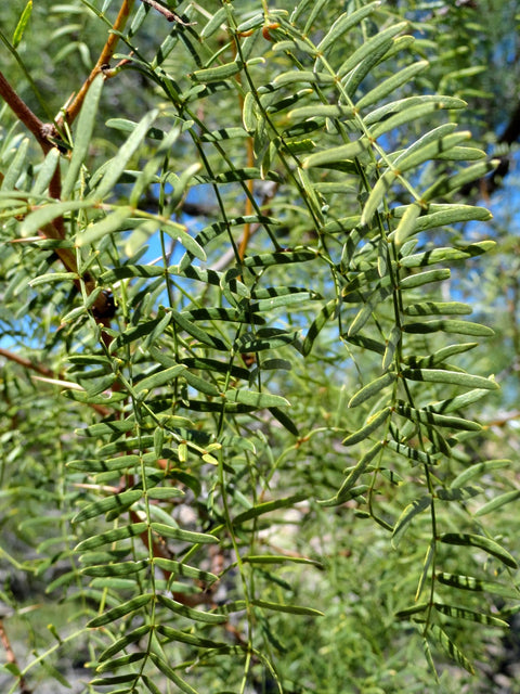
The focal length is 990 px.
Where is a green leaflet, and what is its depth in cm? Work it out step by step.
Location: (82, 136)
Edge pixels: (65, 198), (100, 75)
Size in the image = √((100 - 65)² + (198 - 75)²) = 128 px
True size ≈ 2.6 cm
Depth = focal length × true size / size in the image = 990 × 2.6 / 128 = 20.1 cm
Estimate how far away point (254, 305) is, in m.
0.253
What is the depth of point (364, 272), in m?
0.238
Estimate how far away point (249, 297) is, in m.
0.250
